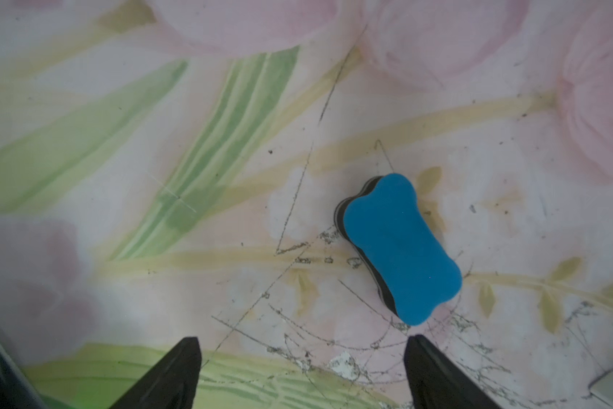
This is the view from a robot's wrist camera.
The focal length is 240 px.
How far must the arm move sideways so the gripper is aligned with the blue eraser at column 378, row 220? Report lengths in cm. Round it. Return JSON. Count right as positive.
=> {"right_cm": 4}
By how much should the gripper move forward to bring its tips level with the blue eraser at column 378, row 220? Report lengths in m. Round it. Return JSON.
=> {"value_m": 0.04}
